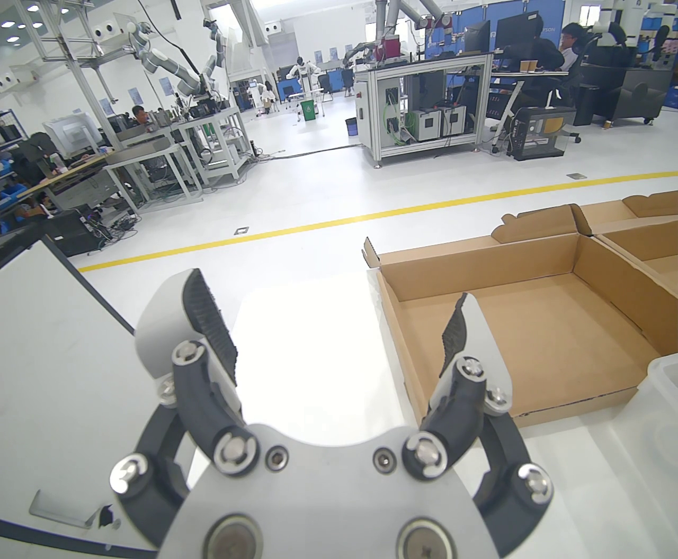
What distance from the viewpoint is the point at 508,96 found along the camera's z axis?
2.470 metres

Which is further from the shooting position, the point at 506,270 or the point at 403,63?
the point at 403,63

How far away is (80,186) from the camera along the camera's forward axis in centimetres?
279.1

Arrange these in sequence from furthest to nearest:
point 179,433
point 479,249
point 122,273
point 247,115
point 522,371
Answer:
point 247,115
point 122,273
point 479,249
point 522,371
point 179,433

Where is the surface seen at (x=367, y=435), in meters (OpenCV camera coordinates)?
(0.041, 0.166, 0.270)

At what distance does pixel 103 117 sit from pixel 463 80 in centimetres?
462.3

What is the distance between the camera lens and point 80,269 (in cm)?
228.8

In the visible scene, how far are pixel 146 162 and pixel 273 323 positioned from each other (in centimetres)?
416.2

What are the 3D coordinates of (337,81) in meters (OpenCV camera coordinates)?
(0.173, -4.676, 5.694)

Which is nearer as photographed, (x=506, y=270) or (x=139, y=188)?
(x=506, y=270)

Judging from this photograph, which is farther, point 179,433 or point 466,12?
point 466,12

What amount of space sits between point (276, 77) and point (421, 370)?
25.171 ft

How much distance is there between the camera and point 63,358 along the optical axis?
1.257 ft

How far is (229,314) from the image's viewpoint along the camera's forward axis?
149.3 centimetres

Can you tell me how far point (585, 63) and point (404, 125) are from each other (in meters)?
1.972

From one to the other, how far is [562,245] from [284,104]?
24.093 feet

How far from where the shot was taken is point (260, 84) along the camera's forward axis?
5813 millimetres

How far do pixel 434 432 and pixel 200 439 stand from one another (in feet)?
0.198

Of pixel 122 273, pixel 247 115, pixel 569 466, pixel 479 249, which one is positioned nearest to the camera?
pixel 569 466

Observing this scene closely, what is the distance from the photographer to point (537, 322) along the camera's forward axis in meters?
0.329

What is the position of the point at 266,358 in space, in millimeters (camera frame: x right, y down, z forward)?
(-92, 109, 365)

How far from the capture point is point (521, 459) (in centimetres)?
6.5

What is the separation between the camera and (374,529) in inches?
1.78
